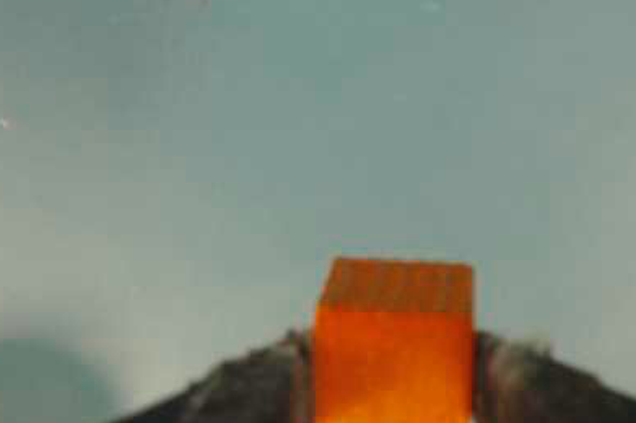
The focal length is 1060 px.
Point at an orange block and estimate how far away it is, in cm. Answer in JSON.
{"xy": [394, 334], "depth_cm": 13.5}
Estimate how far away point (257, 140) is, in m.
0.283
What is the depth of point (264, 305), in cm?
29.7
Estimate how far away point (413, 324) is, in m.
0.135
